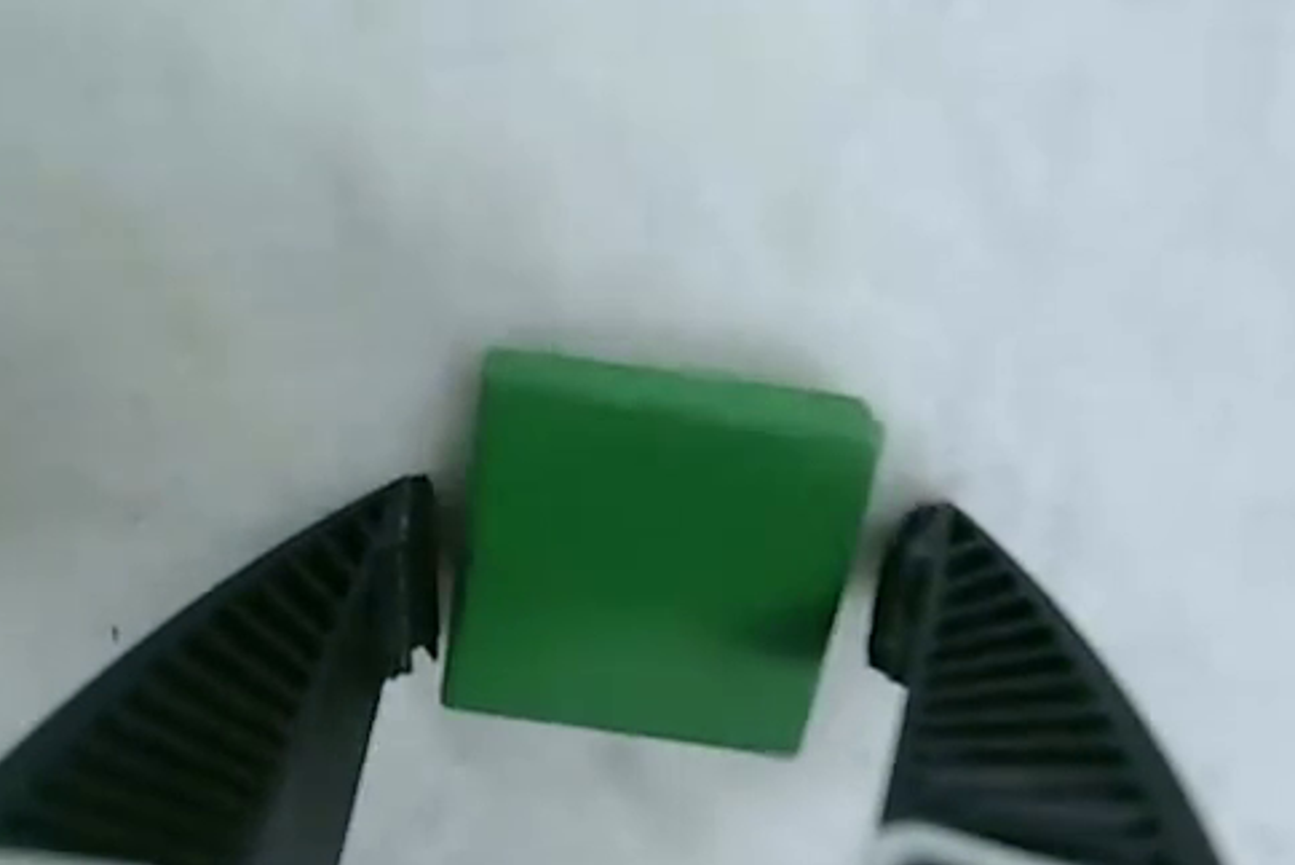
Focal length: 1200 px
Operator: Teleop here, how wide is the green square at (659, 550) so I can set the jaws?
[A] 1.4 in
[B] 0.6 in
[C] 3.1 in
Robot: A
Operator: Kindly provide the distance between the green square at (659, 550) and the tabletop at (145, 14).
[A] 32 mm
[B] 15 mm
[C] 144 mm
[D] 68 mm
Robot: D
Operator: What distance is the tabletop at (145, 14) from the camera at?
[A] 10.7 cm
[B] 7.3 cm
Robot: A
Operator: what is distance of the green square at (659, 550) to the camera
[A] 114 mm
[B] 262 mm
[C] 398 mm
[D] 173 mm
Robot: A
